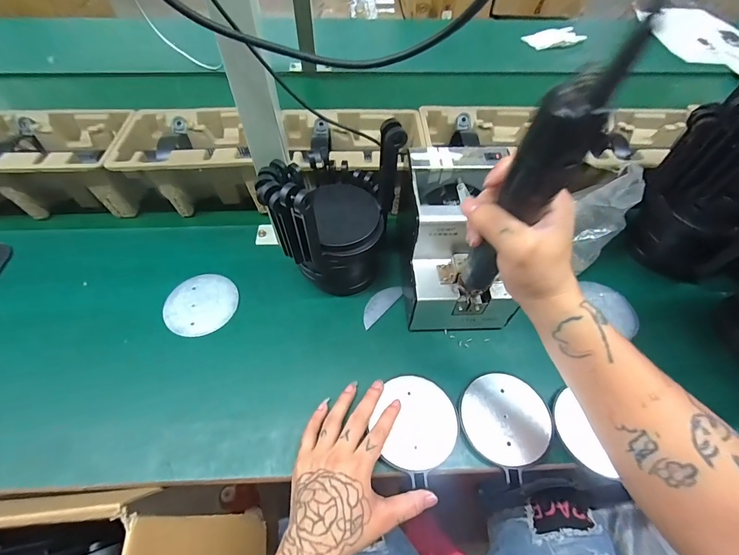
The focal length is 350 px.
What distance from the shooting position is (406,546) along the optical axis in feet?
1.644

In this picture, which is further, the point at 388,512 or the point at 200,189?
the point at 200,189

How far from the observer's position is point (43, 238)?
20.56 inches

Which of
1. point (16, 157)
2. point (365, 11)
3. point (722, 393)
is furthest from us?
point (365, 11)

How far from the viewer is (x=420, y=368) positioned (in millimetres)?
431

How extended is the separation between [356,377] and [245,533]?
204 millimetres

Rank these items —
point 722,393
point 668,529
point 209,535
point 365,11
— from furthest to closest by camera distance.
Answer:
1. point 365,11
2. point 722,393
3. point 209,535
4. point 668,529

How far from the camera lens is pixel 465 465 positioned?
1.215ft

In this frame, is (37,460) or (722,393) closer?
(37,460)

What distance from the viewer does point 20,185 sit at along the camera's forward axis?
506mm

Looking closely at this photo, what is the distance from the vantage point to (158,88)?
953 millimetres

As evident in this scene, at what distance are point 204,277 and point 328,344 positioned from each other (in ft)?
0.677

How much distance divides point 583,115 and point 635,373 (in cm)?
19.8

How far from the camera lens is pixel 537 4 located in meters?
1.455

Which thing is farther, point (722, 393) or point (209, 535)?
point (722, 393)

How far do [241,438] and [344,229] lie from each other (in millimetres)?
255

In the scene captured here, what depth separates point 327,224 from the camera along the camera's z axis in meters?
0.403

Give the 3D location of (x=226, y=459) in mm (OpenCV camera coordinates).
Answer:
(-148, 188, 362)

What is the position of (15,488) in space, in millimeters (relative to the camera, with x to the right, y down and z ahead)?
(-347, 207, 343)

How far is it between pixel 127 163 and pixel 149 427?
0.341 metres

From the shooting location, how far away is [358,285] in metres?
0.488

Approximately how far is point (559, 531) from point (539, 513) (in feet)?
0.119

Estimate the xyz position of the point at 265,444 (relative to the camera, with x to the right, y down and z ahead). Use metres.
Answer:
(-0.111, 0.178, 0.374)
